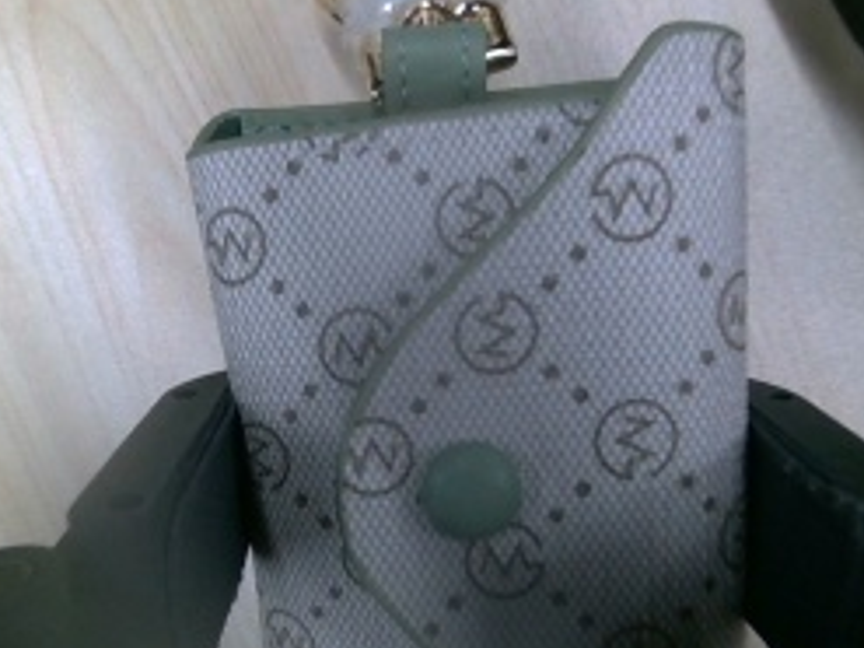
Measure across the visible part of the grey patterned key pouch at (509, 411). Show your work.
Physical span ≈ 5.3 cm
Endpoints: (244, 413), (744, 410)
Apparent span = √((744 − 244)² + (413 − 410)²) = 500 px
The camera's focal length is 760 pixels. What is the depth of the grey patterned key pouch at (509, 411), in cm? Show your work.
Depth = focal length × physical span ÷ apparent span = 760 × 5.3 ÷ 500 = 8.1 cm
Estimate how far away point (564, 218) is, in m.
0.071
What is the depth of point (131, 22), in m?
0.129
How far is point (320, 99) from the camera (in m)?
0.125
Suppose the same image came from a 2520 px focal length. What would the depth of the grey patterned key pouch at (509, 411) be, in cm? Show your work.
Depth = focal length × physical span ÷ apparent span = 2520 × 5.3 ÷ 500 = 26.7 cm
